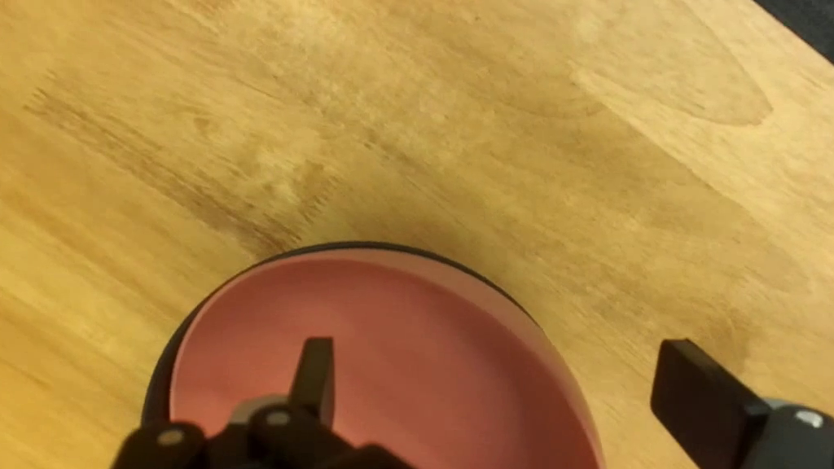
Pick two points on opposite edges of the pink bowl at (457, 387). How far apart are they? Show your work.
Physical size ≈ 15.0 cm
Opposite edges: (195, 316), (586, 410)
Size in pixels = √((586 - 195)² + (410 - 316)²) = 402 px
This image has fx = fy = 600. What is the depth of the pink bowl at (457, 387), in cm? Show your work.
Depth = focal length · physical size / size in pixels = 600 · 15.0 / 402 = 22.4 cm
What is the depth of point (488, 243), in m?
0.285
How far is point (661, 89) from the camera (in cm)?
27.2
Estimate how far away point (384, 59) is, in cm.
27.0
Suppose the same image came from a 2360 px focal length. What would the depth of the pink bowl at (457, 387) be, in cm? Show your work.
Depth = focal length · physical size / size in pixels = 2360 · 15.0 / 402 = 88.1 cm
